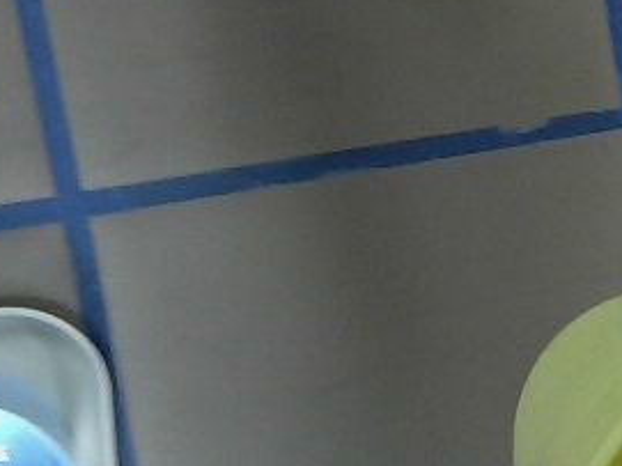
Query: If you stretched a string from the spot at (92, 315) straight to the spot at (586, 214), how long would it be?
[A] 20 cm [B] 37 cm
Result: A
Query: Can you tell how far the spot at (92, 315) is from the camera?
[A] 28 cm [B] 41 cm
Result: B
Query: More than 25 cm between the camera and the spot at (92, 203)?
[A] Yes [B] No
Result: A
